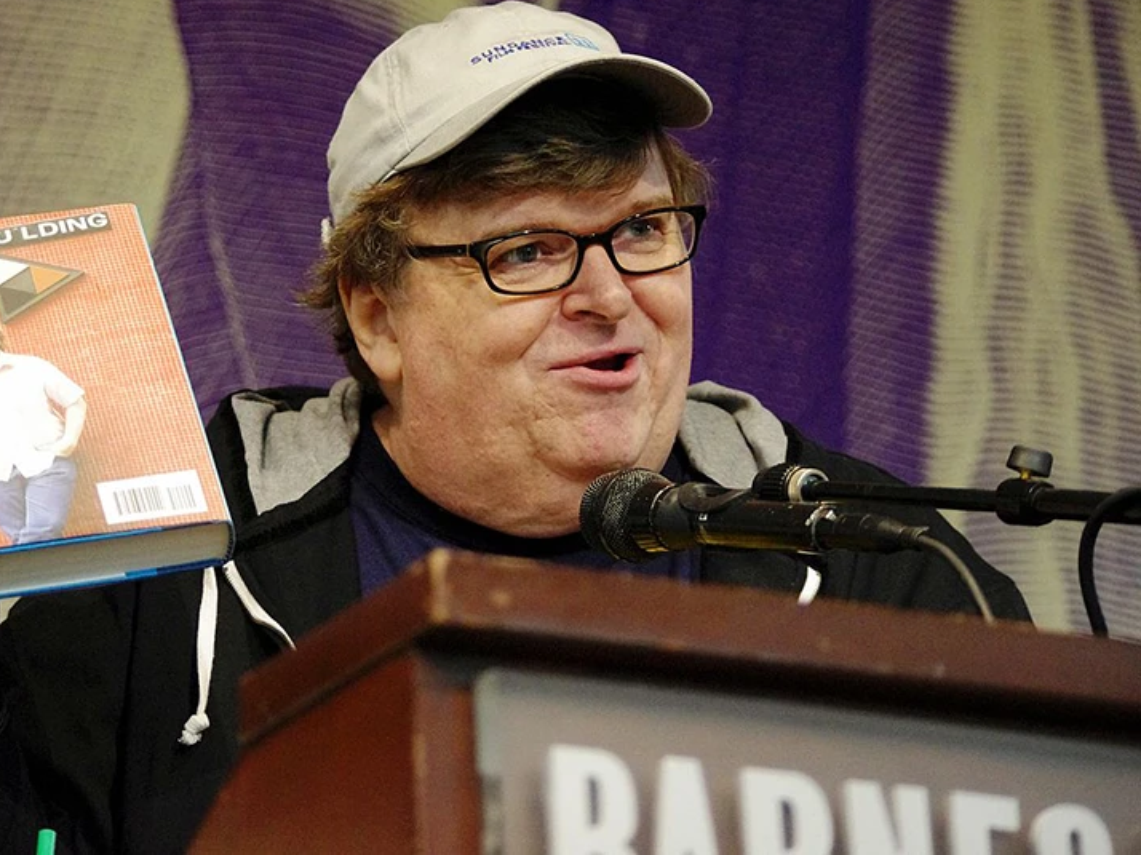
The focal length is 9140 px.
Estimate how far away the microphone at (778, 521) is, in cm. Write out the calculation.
Edge pixels: (586, 538), (915, 527)
Real span across the line of sight ~ 15.8 cm
Span in the image = sqrt((915 - 586)**2 + (538 - 527)**2) = 329 px
Depth = focal length * real span / span in the image = 9140 * 15.8 / 329 = 438.9 cm
